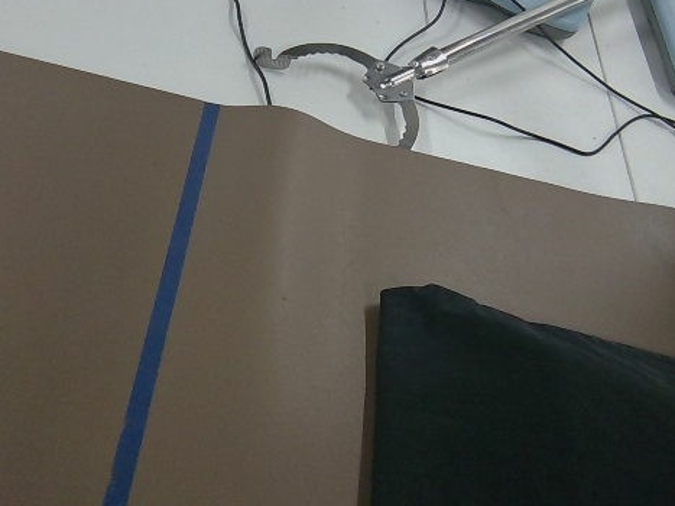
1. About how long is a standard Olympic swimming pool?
50 metres
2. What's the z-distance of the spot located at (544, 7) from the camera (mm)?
693 millimetres
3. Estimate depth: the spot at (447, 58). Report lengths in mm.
636 millimetres
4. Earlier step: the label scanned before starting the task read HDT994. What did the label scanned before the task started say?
The scanned label read HDT994.
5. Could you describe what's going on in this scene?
A brown sheet with a blue stripe covers most of the view, and a dark piece of fabric or a dark bag lies on it at the lower right. Beyond the sheet is a white tiled floor with black cables and a silver metal rod ending in curved, toothed jaws.
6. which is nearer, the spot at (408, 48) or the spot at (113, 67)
the spot at (113, 67)
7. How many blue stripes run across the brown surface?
There is one blue stripe on the brown surface.
